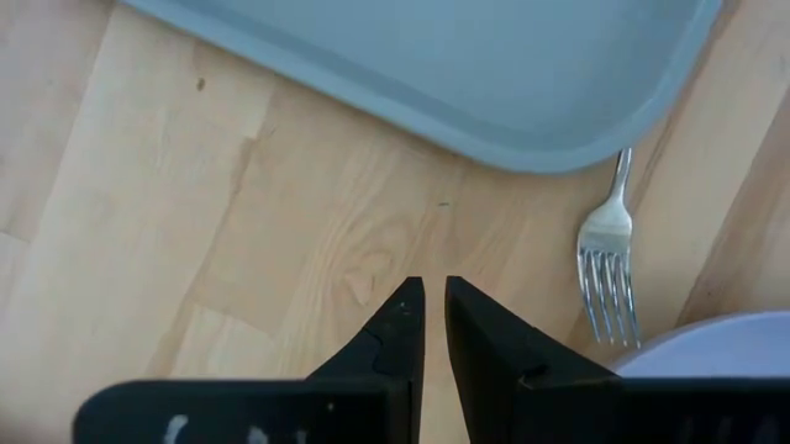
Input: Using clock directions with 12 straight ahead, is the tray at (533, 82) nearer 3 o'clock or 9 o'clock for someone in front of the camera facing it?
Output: 9 o'clock
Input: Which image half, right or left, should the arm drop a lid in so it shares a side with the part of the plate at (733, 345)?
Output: Right
